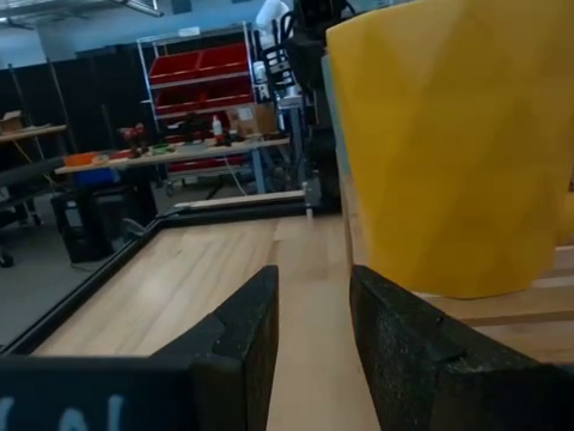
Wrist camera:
> Is the yellow-orange ceramic mug positioned less than 4 cm from the arm's fingertips? (yes/no)
No.
